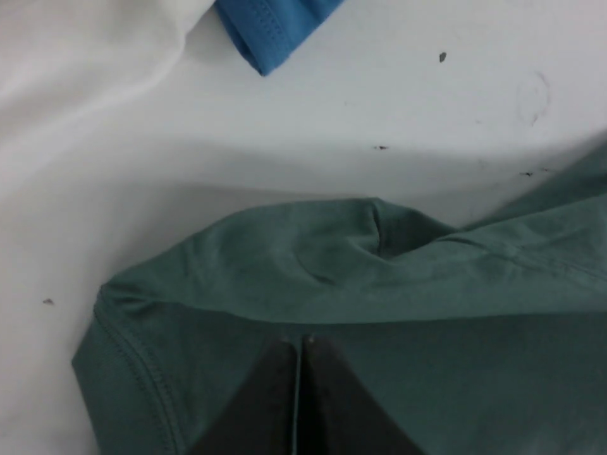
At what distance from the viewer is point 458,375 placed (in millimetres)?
250

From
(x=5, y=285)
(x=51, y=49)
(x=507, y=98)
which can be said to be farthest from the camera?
(x=507, y=98)

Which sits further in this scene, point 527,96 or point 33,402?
point 527,96

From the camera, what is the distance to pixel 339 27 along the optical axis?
0.229 m

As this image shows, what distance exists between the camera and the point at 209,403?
0.722ft

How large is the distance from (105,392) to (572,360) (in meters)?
0.203

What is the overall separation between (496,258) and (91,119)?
0.554ft

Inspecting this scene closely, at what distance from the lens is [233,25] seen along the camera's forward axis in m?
0.191

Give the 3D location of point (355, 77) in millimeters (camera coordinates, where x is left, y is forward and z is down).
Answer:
(-21, 234, -61)

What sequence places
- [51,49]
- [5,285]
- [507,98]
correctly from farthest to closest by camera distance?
1. [507,98]
2. [5,285]
3. [51,49]

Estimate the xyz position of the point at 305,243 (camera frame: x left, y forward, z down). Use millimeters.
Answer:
(-1, 230, 7)

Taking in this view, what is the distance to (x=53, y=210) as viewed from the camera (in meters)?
0.200

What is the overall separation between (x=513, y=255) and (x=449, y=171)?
0.149 feet

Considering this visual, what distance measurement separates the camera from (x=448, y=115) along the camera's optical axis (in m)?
0.253

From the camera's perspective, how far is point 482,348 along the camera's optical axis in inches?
10.00

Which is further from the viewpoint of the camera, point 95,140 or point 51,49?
point 95,140

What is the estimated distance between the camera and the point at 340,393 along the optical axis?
0.295 ft

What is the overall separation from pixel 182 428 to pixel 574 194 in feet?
0.665

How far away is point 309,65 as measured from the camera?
0.227m

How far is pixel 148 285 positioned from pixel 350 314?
0.079 meters

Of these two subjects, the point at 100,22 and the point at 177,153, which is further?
the point at 177,153

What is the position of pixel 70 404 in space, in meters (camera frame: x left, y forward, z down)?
(0.087, 0.211, 0.066)

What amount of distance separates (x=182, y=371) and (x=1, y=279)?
7.3 centimetres
